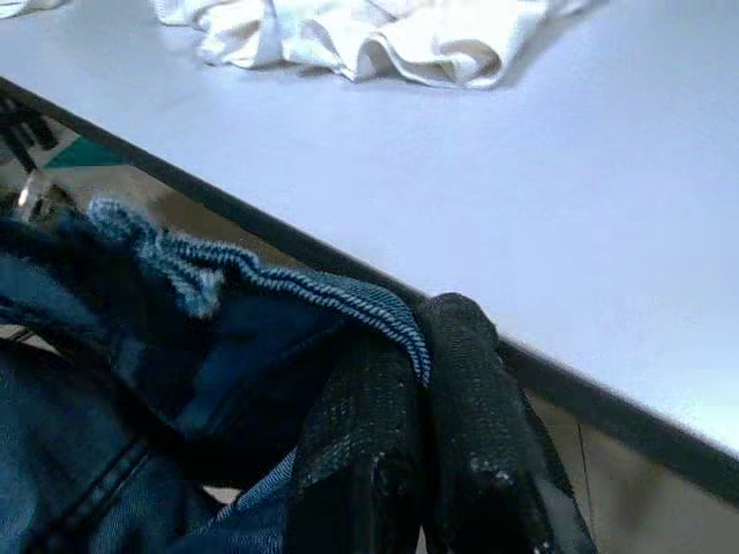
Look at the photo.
What's the 3D distance the spot at pixel <398, 276> to the spot at pixel <640, 301> (mm)? Leave out the unit.
=> 66
How much further from the camera does the spot at pixel <529, 134> appear to be than the spot at pixel <240, 398> (mm)? Leave out the unit.
=> 75
I'd like the distance from the camera to the spot at pixel <561, 224>. Answer in mm. Leave out the unit.
=> 148
Which is closer to the camera if you compare the spot at pixel <640, 301> and the spot at pixel <385, 64>?
=> spot at pixel <640, 301>
camera to the spot at pixel <398, 276> distance pls
Answer in mm. Leave out the unit.
=> 134
